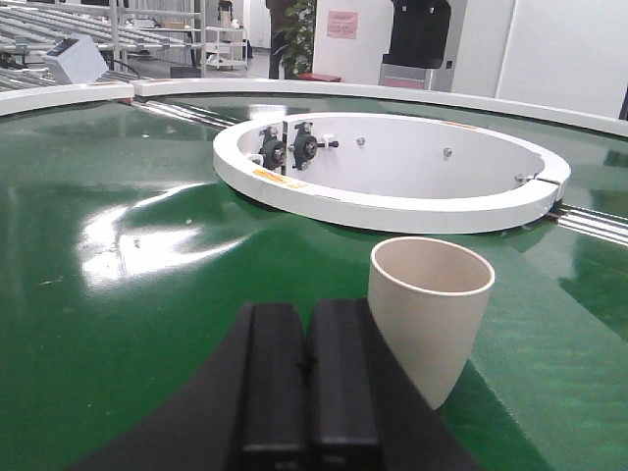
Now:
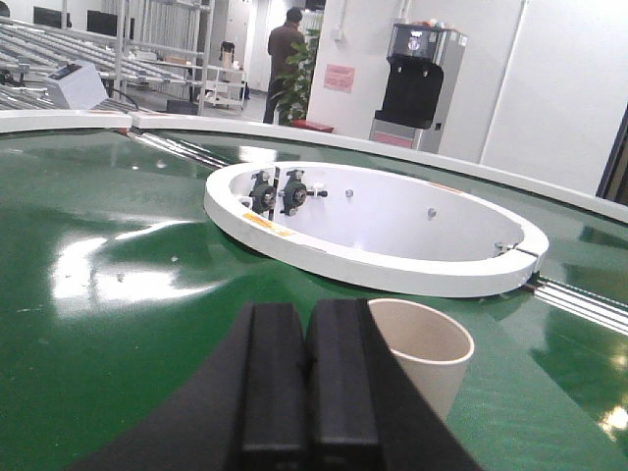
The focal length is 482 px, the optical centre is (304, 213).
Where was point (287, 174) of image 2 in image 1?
[296, 127]
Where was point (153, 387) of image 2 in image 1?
[179, 343]
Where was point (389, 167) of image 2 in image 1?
[400, 110]
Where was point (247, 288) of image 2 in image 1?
[264, 243]
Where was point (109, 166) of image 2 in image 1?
[119, 136]
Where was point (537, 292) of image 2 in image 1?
[560, 221]
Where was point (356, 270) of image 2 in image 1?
[372, 215]
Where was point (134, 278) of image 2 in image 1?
[151, 242]
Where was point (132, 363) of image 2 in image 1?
[157, 323]
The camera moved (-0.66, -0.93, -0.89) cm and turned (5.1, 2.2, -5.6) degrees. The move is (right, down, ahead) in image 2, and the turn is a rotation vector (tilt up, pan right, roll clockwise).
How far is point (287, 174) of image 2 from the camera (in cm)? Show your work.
Same point in image 1: (296, 127)
Lens distortion: small
With the camera's turn undone = (296, 127) rotated by (-5.1, -2.2, 5.6) degrees = (284, 169)
Disparity in y = 169 - 174 = -5 px, too small to triangulate
Estimated depth ≈ 103.8 cm
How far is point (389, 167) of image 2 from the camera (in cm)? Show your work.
Same point in image 1: (400, 110)
Lens distortion: small
With the camera's turn undone = (400, 110) rotated by (-5.1, -2.2, 5.6) degrees = (387, 163)
Disparity in y = 163 - 167 = -4 px, too small to triangulate
Estimated depth ≈ 145.6 cm
